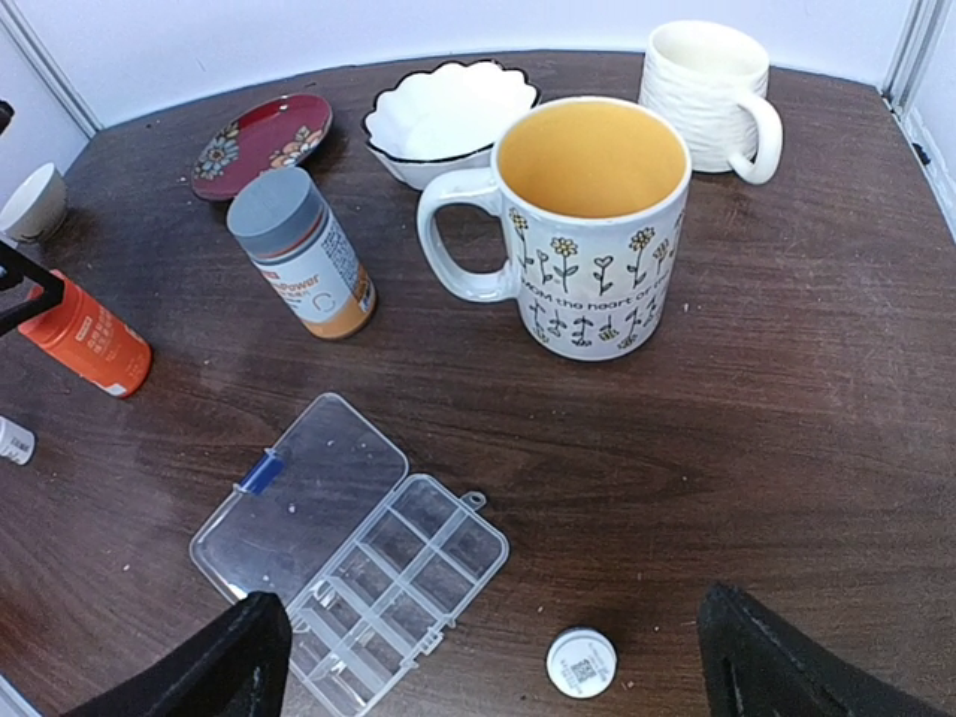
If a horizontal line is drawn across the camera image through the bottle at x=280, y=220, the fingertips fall below it.
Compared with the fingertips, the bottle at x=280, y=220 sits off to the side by 10.4 cm left.
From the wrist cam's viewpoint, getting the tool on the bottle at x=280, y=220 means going up.
